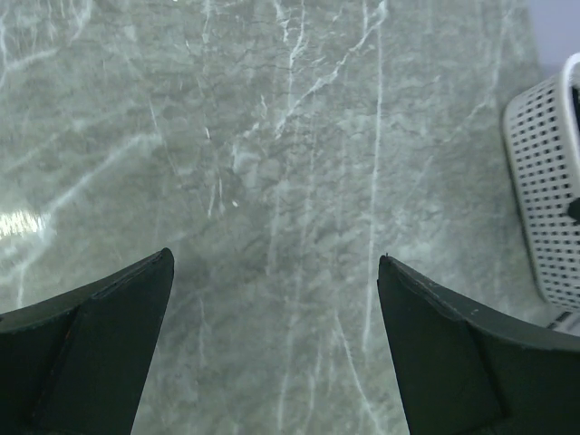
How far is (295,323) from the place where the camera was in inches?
11.08

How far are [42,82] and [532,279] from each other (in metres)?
0.581

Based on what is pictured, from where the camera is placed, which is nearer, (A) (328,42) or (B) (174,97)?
(B) (174,97)

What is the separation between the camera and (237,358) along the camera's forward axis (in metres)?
0.254

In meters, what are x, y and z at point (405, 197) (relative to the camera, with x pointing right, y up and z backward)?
(0.121, 0.023, -0.366)

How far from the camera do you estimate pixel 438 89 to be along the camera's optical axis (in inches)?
16.45

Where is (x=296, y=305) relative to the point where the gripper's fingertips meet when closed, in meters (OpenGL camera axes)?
(0.012, -0.051, -0.134)

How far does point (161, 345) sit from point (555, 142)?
476 millimetres

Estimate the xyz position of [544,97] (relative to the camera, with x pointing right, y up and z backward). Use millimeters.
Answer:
(314, 150, -431)

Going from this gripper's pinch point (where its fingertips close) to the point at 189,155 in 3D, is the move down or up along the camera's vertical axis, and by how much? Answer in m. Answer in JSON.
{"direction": "up", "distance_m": 0.063}

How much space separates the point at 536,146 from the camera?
0.441 meters

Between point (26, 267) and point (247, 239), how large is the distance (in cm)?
13.6

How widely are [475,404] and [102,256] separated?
21.0 cm

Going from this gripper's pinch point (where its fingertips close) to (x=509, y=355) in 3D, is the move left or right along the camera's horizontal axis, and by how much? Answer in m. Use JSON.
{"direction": "right", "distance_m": 0.044}

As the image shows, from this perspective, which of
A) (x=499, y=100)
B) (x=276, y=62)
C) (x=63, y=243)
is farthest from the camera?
(x=499, y=100)

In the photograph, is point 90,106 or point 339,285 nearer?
point 90,106

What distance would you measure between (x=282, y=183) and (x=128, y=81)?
0.131m

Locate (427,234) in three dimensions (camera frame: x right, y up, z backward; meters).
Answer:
(0.148, -0.015, -0.378)

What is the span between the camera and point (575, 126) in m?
0.403

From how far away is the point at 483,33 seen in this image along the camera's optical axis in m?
0.490

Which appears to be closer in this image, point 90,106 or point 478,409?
point 478,409

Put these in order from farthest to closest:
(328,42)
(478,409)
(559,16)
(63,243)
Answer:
(559,16)
(328,42)
(63,243)
(478,409)

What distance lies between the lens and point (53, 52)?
21.3 cm

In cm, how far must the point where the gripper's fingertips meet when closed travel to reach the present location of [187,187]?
12.5

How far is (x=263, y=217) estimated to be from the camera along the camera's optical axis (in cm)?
27.6

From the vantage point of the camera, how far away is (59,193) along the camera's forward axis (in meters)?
0.207

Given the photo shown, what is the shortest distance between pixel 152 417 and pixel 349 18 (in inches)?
14.96
